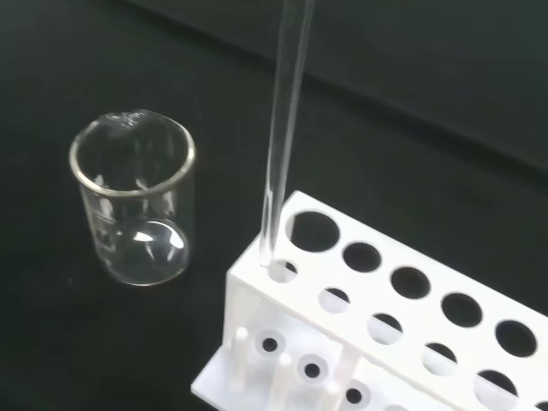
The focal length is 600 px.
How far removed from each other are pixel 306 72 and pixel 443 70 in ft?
0.451

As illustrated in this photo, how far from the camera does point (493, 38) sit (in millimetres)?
635

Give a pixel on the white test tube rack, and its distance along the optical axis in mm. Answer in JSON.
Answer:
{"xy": [403, 337], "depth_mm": 295}

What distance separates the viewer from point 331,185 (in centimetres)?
47.8

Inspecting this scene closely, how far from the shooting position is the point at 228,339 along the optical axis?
0.364 meters

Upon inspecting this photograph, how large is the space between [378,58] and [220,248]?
281 mm

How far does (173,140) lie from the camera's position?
364 mm

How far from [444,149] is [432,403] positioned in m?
0.232

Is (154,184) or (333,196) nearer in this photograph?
(154,184)

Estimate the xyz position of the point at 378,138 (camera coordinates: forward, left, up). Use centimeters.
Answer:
(51.8, -9.0, 5.9)

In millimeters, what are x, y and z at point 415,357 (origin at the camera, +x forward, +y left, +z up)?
(289, -68, -73)

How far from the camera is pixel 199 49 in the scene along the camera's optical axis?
579 millimetres

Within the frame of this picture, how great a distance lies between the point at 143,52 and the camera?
56.9 centimetres

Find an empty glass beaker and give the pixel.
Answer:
(135,210)

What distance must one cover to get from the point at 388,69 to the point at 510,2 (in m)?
0.215

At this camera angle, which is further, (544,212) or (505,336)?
(544,212)

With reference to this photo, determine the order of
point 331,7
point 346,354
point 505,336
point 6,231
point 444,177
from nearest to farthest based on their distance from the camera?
point 346,354 → point 505,336 → point 6,231 → point 444,177 → point 331,7

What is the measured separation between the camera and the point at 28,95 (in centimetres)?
51.6

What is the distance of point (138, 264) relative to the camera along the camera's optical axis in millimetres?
391

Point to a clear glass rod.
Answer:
(286,121)
